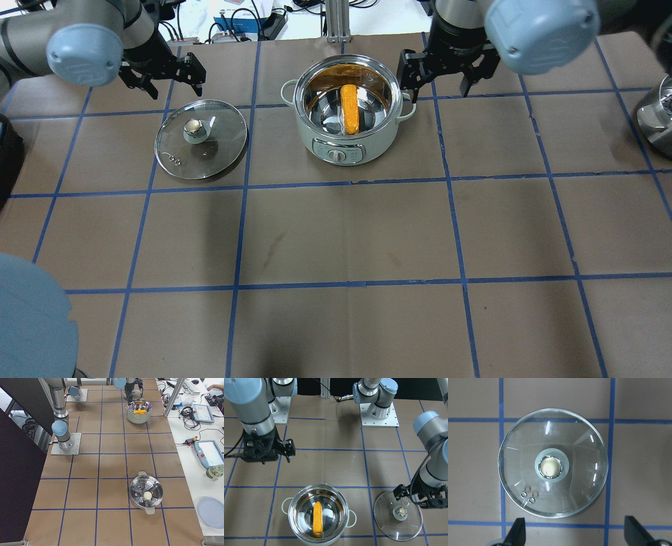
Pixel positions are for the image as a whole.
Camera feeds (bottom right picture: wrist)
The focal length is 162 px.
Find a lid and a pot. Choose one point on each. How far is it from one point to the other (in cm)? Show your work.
Lid: pixel (563, 497), depth ~ 35.4 cm
Pot: pixel (518, 440), depth ~ 34.2 cm
Gap in the image plane ~ 15.5 cm
Depth gap = 35.4 - 34.2 = 1.2 cm
Straight-line distance = sqrt(gap in the image plane**2 + depth gap**2) = sqrt(15.5**2 + 1.2**2) = 15.5 cm
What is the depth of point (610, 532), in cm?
36.4
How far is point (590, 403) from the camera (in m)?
0.340
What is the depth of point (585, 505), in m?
0.357
